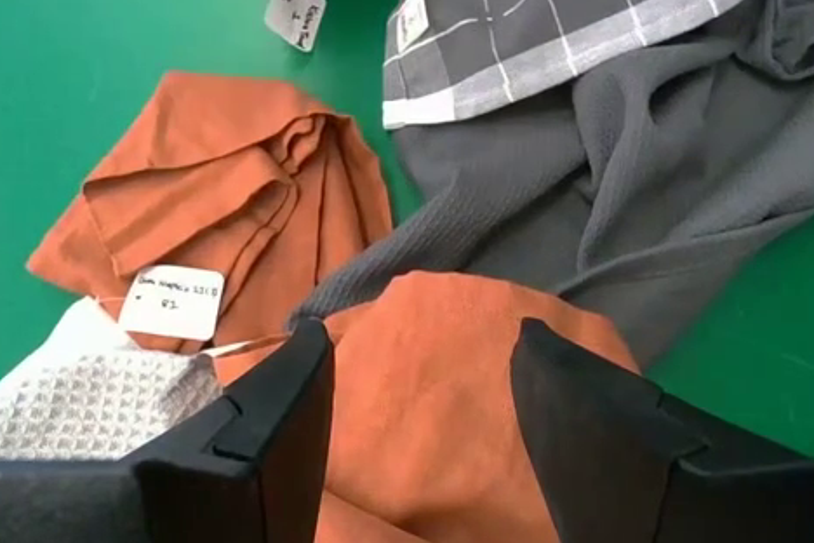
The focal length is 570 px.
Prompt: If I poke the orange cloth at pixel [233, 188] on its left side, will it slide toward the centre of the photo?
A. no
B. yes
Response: B

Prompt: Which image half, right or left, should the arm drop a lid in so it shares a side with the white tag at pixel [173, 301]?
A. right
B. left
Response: B

